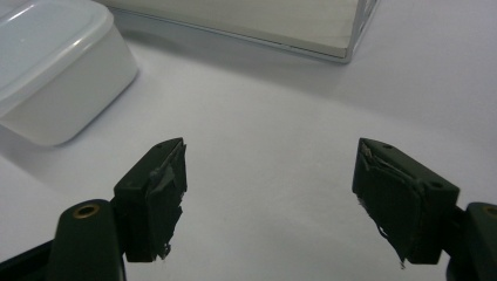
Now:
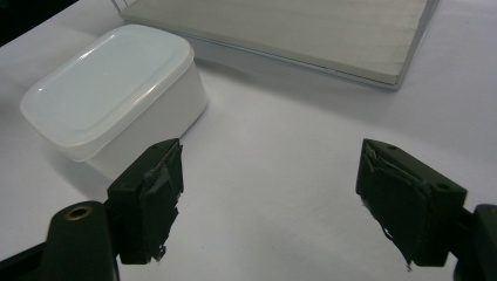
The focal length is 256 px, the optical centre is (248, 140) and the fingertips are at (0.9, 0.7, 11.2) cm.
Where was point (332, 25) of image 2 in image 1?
out of view
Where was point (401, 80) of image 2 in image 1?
[350, 53]
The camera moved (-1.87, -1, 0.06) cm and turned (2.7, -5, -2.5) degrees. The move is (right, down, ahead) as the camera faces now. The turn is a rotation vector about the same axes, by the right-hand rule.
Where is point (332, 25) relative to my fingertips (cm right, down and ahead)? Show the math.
In image 1: out of view, so can't triangulate
Estimated depth ≈ 26.3 cm
Right of the camera = (x - centre x) * depth / focal length = (332 - 248) * 26.3 / 256 = 8.6 cm
Down from the camera = (y - centre y) * depth / focal length = (25 - 140) * 26.3 / 256 = -11.8 cm
Offset = (right, down, depth) - fingertips = (8.6, -11.8, 26.3) - (0.9, 0.7, 11.2) = (7.7, -12.5, 15.1) cm
If I closed now, would that point be between the fingertips? no
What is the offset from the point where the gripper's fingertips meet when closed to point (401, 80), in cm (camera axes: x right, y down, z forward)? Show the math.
In image 1: (350, 53)
Lens distortion: small
Corrected for the turn = (350, 53) rotated by (-2.7, 5, 2.5) degrees = (379, 68)
Disparity in x = 379 - 401 = -22 px
Pixels from centre = 379 - 248 = 131 px
Depth = (focal length * move right - pixels from centre * move ahead) / disparity = (256 * (-1.87) - 131 * 0.06) / (-22) = (-478.72 - 7.86) / (-22) = -486.58 / (-22) = 22.1 cm
Right of the camera ≈ 13.4 cm
Down from the camera ≈ -5.2 cm
Offset = (right, down, depth) - fingertips = (13.4, -5.2, 22.1) - (0.9, 0.7, 11.2) = (12.5, -5.9, 10.9) cm
If I closed now, would that point be between the fingertips? no
